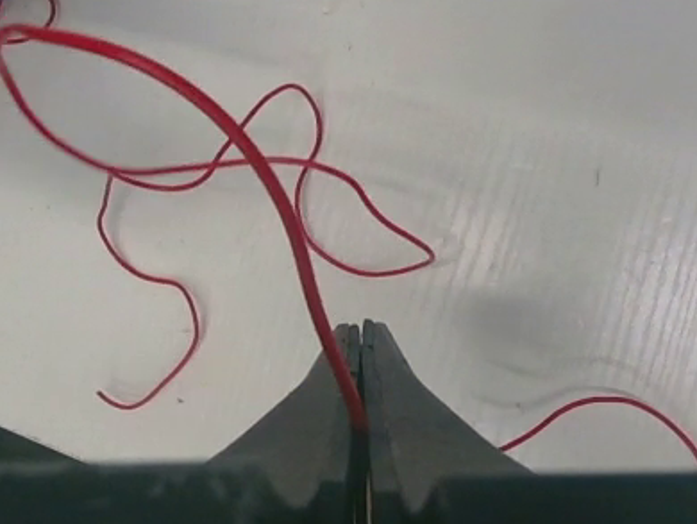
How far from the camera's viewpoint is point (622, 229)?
236 mm

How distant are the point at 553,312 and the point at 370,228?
0.239 feet

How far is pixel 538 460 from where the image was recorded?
24.5cm

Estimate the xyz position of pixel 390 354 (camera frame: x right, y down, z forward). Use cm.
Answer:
(0.7, 1.6, 12.2)

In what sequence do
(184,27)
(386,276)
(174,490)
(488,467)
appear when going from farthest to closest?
(184,27) → (386,276) → (488,467) → (174,490)

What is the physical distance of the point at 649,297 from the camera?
233mm

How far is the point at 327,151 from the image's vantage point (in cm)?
26.7

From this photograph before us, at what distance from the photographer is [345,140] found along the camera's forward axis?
265 millimetres

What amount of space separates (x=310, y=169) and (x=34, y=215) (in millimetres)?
129

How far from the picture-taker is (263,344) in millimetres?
276

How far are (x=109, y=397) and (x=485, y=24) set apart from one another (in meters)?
0.21

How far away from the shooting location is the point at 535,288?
0.803 ft

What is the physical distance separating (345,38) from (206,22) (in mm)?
60

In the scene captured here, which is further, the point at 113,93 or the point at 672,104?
the point at 113,93

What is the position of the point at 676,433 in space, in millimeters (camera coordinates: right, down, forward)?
(111, 58, 231)

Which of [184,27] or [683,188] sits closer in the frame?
[683,188]

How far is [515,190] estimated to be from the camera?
0.25 m

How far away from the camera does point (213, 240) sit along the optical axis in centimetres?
28.2

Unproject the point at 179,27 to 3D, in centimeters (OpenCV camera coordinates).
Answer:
(-6.9, -9.6, 28.5)

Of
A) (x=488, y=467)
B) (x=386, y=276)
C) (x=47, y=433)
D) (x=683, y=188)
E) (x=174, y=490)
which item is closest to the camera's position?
(x=174, y=490)

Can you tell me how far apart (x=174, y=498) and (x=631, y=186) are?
23.0 centimetres

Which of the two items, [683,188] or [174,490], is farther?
[683,188]

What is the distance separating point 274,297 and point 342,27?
0.351ft
